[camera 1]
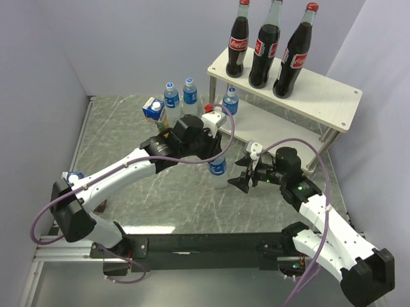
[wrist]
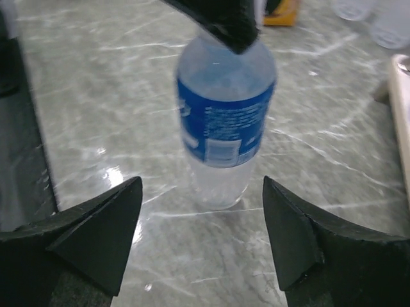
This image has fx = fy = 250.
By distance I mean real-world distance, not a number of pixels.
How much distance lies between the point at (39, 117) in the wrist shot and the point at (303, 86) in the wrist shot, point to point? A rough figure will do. 404 mm
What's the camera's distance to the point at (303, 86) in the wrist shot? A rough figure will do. 391 mm
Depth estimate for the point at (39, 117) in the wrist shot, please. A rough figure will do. 371 mm
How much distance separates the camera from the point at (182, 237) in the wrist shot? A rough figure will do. 307 mm
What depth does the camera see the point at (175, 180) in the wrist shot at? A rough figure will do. 334 mm
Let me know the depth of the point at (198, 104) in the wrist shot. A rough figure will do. 141 mm
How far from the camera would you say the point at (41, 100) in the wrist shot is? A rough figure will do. 383 mm
